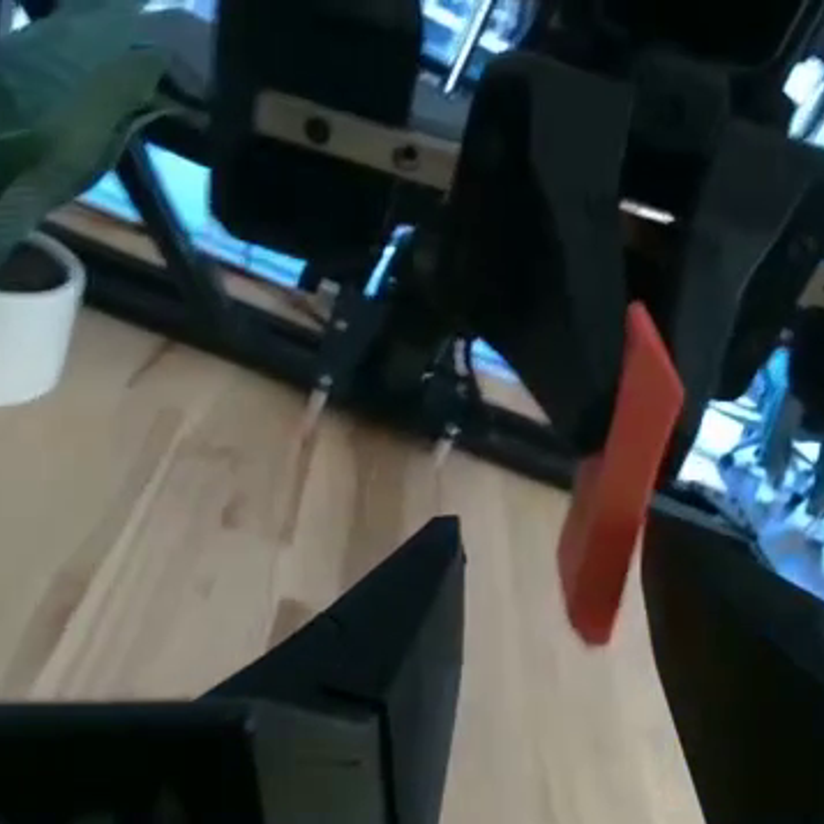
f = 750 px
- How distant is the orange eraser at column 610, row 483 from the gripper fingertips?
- Approximately 1.1 cm.
